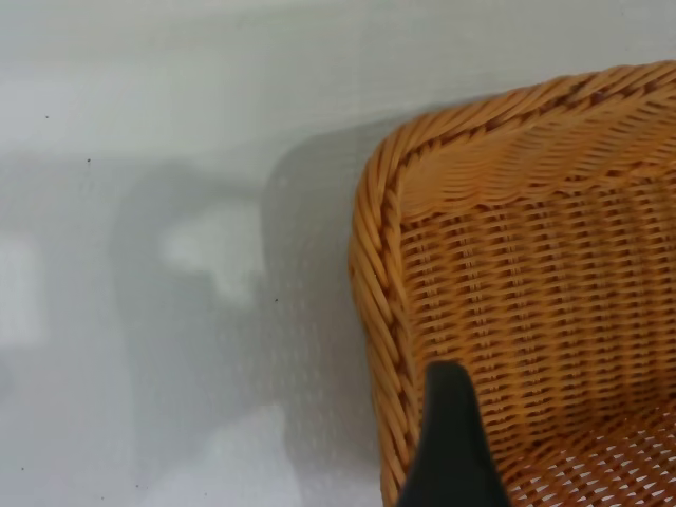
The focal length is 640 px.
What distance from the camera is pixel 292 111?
258 mm

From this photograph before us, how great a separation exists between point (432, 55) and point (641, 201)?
0.117 meters

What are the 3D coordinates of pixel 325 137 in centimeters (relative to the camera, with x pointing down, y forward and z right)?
(-5.0, 26.3, -0.8)

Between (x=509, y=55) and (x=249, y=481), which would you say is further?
(x=509, y=55)

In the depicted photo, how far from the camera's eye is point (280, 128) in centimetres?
25.6

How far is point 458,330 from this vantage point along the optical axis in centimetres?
27.2

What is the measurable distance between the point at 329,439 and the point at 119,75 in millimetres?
160

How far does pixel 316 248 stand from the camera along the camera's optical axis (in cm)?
26.0

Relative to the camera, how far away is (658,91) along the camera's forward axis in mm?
226

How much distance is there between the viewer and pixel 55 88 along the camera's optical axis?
0.229m

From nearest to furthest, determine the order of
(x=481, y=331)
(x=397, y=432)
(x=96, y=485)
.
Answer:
(x=397, y=432) < (x=96, y=485) < (x=481, y=331)

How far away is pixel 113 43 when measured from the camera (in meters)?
0.236

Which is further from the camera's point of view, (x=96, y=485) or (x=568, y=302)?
(x=568, y=302)

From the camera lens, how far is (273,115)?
25.5 centimetres

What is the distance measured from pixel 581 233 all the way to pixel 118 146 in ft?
0.648

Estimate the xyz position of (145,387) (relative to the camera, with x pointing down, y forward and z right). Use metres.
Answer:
(0.046, 0.236, -0.072)

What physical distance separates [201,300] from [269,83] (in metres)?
0.089

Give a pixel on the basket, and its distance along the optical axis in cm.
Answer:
(507,255), 27.5 cm
